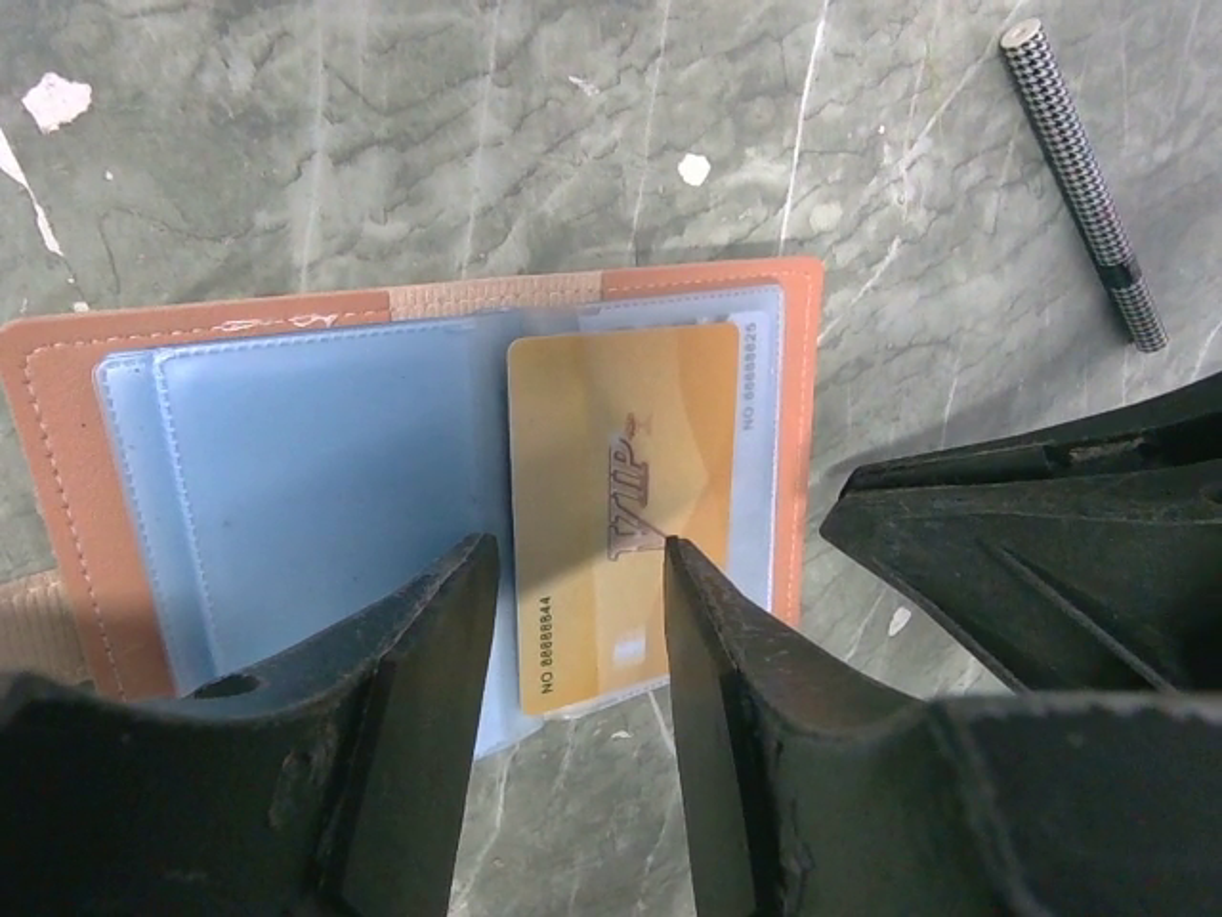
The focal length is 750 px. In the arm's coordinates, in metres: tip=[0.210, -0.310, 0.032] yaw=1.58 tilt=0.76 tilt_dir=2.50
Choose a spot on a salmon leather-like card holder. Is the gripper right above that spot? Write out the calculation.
Salmon leather-like card holder: pixel (48, 497)
Spot straight below the gripper: (584, 535)
Error right in the picture ~ -0.093 m
Error up in the picture ~ 0.021 m
Picture right, in the arm's axes = (cos(yaw), sin(yaw)) = (cos(1.58), sin(1.58)) = (-0.009, 1.000)
Picture up, in the arm's axes = (-sin(yaw), cos(yaw)) = (-1.000, -0.009)
Move = error right * picture right + error up * picture up = -0.093 * (-0.009, 1.000) + 0.021 * (-1.000, -0.009) = (-0.020, -0.093) m
Target = tip + move = (0.210, -0.310) + (-0.020, -0.093) = (0.190, -0.403) m
Distance to move = sqrt((-0.020)**2 + (-0.093)**2) = 0.095 m
Lined up (within 0.02 m)? 0.095 >= 0.02, so no
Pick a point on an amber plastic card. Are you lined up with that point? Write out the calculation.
Amber plastic card: pixel (621, 478)
Spot straight below the gripper: (584, 535)
Error right in the picture ~ 0.009 m
Error up in the picture ~ 0.012 m
Picture right, in the arm's axes = (cos(yaw), sin(yaw)) = (cos(1.58), sin(1.58)) = (-0.009, 1.000)
Picture up, in the arm's axes = (-sin(yaw), cos(yaw)) = (-1.000, -0.009)
Move = error right * picture right + error up * picture up = 0.009 * (-0.009, 1.000) + 0.012 * (-1.000, -0.009) = (-0.012, 0.009) m
Target = tip + move = (0.210, -0.310) + (-0.012, 0.009) = (0.198, -0.301) m
Distance to move = sqrt((-0.012)**2 + 0.009**2) = 0.015 m
Lined up (within 0.02 m)? 0.015 < 0.02, so yes
